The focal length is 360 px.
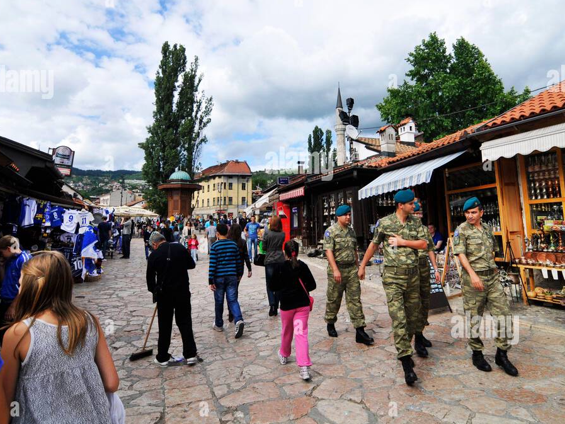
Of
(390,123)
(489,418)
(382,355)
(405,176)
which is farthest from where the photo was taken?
(390,123)

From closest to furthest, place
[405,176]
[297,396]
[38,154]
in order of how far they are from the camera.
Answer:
[297,396] → [405,176] → [38,154]

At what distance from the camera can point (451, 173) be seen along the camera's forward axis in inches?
395

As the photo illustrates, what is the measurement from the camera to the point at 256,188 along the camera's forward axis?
78817mm

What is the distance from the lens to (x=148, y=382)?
180 inches

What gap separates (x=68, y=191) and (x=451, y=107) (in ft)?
90.5

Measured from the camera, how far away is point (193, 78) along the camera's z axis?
31.6 metres

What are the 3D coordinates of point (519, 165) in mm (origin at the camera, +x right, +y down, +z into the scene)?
(4957, -981, 7257)

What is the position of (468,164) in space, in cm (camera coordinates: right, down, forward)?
(501, -130, 940)

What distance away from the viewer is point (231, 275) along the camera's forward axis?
247 inches

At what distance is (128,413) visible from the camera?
12.4ft

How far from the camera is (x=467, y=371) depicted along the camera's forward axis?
427cm

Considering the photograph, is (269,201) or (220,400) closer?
(220,400)

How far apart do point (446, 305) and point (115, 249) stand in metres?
22.2

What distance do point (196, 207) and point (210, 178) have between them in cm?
956

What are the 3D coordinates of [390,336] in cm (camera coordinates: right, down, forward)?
(169, 191, 563)

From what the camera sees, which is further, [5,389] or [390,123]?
[390,123]

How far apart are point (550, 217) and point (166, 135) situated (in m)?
28.3

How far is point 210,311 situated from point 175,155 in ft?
79.7

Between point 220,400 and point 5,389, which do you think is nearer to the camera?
point 5,389

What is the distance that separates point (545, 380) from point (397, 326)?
65.5 inches

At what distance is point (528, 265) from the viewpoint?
6.42 m

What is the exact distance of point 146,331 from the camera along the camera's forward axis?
671 centimetres
